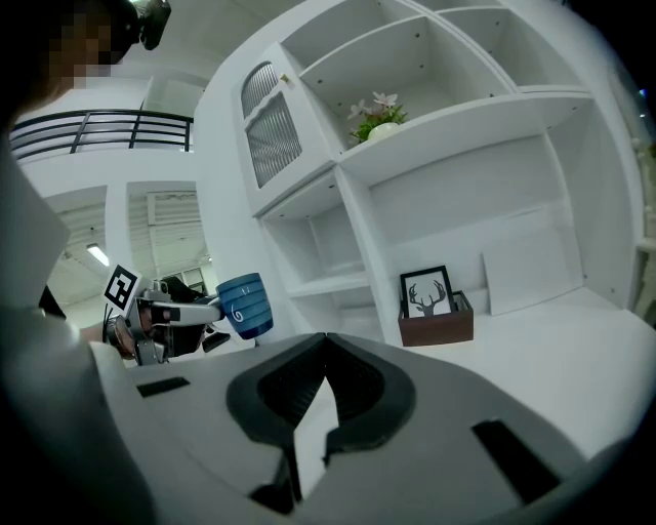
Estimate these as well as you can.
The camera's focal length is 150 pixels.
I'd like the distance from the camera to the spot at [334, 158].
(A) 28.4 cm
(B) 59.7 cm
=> A
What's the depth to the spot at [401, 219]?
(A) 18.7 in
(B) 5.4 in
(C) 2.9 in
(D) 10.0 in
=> A
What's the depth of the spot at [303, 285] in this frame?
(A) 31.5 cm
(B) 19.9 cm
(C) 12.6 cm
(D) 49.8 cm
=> D
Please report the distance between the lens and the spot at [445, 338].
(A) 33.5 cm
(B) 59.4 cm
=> A
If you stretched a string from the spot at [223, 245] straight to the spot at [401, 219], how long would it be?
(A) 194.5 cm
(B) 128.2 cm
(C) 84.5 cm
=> B
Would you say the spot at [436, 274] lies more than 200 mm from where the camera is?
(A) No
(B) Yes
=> B
